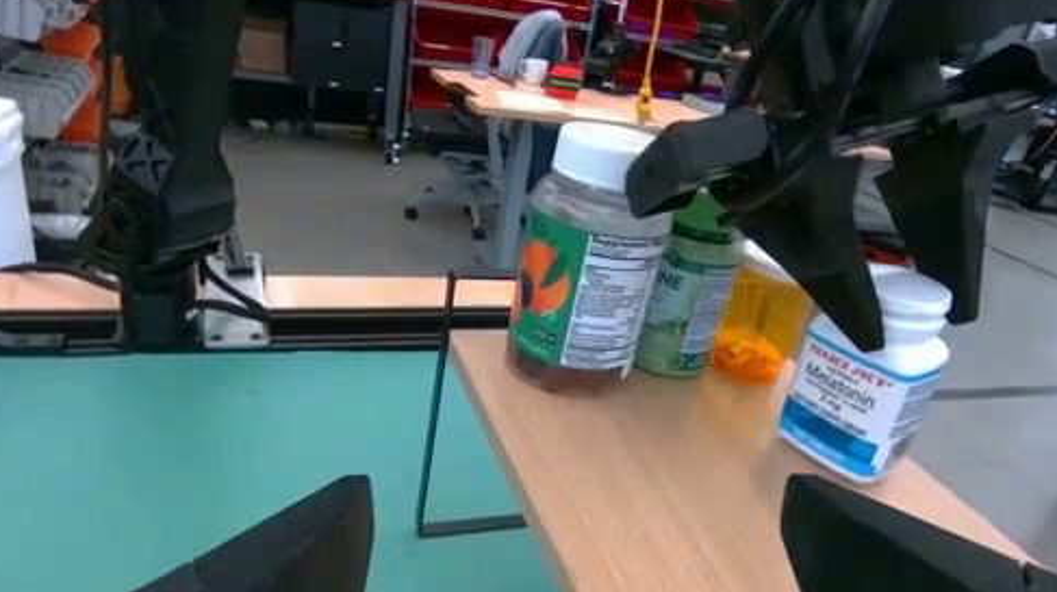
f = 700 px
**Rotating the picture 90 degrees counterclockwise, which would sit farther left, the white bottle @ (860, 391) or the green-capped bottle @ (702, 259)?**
The green-capped bottle

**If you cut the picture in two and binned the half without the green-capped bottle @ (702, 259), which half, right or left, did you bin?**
Left

